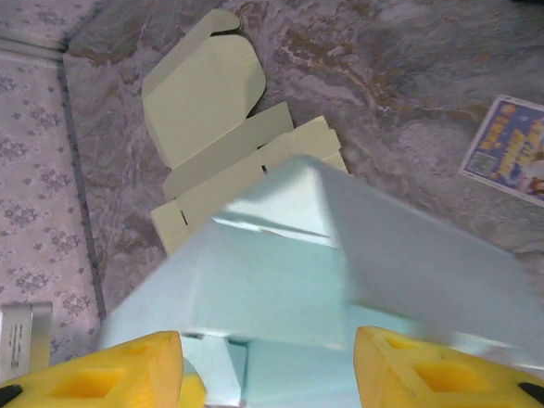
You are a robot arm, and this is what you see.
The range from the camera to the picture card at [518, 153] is 24.8cm.
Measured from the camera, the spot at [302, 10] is 35.6cm away.
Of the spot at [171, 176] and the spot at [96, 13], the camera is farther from the spot at [96, 13].
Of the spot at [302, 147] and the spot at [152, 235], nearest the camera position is the spot at [302, 147].
